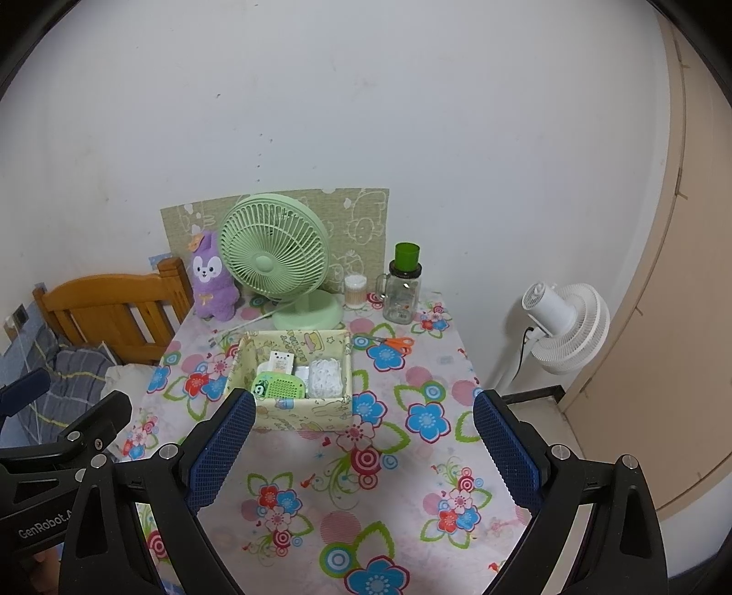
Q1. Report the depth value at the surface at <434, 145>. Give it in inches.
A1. 21.4 in

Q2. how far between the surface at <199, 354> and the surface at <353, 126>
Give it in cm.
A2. 61.4 cm

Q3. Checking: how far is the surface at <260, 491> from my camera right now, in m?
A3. 0.348 m

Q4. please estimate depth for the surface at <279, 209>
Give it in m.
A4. 0.414 m

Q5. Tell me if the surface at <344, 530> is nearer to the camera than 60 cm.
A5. Yep

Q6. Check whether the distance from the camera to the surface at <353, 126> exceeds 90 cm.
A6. Nope

